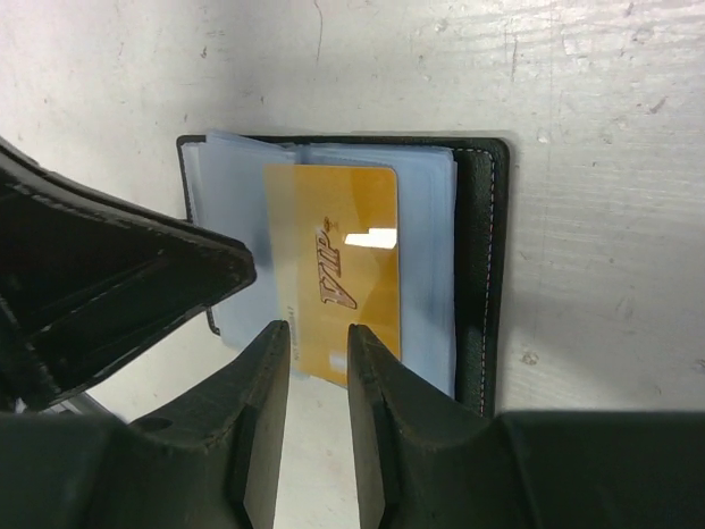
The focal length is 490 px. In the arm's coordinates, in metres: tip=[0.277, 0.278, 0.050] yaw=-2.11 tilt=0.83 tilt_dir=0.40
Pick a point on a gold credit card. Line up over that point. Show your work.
Gold credit card: pixel (332, 259)
Where the gripper would land: (377, 295)
Gap right in the image ≈ -0.020 m
Gap up in the image ≈ 0.009 m
Image right, in the arm's axes = (cos(yaw), sin(yaw)) = (cos(-2.11), sin(-2.11)) = (-0.513, -0.858)
Image up, in the arm's axes = (-sin(yaw), cos(yaw)) = (0.858, -0.513)
Move = gap right × image right + gap up × image up = -0.020 × (-0.513, -0.858) + 0.009 × (0.858, -0.513) = (0.018, 0.013) m
Goal = tip + move = (0.277, 0.278) + (0.018, 0.013) = (0.295, 0.291) m
Length of the move = √(0.018² + 0.013²) = 0.022 m
Lined up to begin with (within 0.02 m)? 0.022 ≥ 0.02, so no
